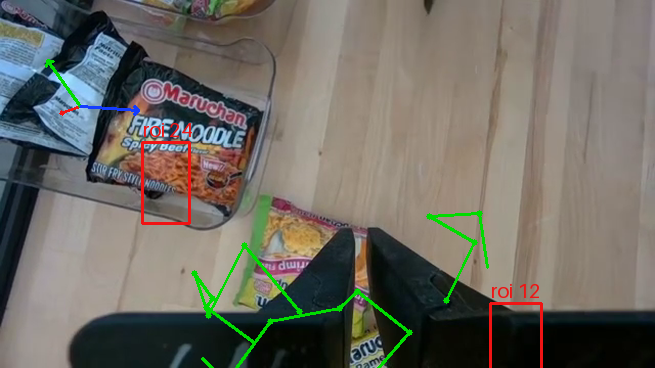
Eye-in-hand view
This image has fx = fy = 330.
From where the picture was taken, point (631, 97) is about 395mm away.
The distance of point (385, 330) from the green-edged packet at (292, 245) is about 257mm.
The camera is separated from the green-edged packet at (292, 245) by 334mm.
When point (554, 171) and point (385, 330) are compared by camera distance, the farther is point (554, 171).
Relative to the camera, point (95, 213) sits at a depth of 358mm.
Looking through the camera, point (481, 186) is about 376mm away.
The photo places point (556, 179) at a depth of 380mm.
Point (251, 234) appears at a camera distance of 361mm.
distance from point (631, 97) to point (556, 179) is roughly 143mm
